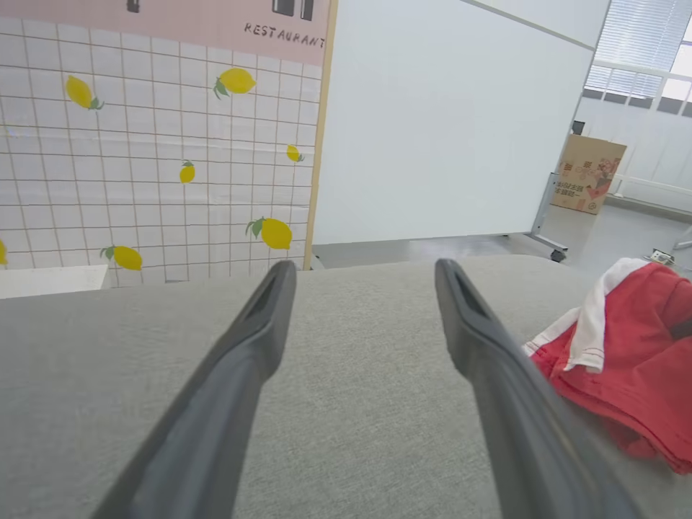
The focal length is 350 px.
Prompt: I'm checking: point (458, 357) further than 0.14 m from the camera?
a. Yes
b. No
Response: b

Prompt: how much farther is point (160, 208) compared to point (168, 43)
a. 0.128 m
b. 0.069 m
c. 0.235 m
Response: a

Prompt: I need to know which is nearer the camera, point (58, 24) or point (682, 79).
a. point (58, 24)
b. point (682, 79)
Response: a

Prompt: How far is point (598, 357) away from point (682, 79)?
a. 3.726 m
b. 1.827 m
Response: a

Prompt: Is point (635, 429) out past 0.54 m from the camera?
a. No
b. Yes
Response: a

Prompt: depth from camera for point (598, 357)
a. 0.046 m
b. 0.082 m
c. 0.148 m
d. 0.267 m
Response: d

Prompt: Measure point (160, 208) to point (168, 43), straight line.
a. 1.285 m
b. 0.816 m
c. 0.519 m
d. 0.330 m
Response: d

